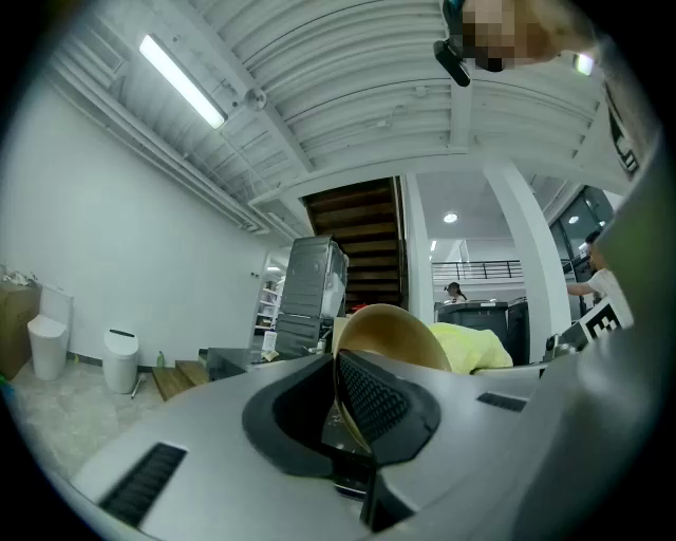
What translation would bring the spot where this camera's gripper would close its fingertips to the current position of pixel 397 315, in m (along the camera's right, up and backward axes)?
(0.047, 0.012, -0.029)

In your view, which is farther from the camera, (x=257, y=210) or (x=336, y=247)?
(x=257, y=210)

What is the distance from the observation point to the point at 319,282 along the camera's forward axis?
1453 mm

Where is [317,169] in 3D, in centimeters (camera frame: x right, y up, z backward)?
(-24.2, 120.7, -171.6)

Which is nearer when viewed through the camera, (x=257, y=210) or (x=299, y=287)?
(x=299, y=287)

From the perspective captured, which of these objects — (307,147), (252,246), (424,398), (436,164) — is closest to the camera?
(424,398)

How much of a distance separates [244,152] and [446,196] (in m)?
2.93

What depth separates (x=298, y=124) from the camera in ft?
4.12

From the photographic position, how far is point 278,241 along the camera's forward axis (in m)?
3.32

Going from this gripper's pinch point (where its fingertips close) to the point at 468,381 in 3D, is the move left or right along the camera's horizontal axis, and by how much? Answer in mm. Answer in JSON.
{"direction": "right", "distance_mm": 47}

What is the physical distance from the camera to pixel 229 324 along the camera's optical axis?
2.32 m

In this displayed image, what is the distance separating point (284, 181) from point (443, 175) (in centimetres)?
219.3

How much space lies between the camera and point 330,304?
1.40m

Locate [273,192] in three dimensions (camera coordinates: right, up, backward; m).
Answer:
(-0.838, 1.006, -1.869)

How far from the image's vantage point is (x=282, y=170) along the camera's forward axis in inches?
72.29

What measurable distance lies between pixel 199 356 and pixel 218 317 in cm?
67.5

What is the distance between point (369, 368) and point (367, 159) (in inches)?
71.50

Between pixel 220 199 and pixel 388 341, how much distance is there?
104.22 inches

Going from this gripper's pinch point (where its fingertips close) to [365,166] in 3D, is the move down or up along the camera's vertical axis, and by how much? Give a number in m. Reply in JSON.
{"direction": "up", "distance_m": 1.116}

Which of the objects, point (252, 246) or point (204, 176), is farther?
point (252, 246)

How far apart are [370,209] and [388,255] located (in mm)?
760

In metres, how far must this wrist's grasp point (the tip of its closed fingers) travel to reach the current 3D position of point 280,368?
0.05

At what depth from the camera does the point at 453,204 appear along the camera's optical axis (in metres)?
2.21

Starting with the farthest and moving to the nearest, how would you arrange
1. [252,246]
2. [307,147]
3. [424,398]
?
[252,246] > [307,147] > [424,398]

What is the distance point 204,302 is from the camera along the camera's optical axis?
1.94m

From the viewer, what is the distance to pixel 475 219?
2395 millimetres

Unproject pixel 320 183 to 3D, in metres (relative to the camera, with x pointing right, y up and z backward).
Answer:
(-0.199, 1.020, -1.726)
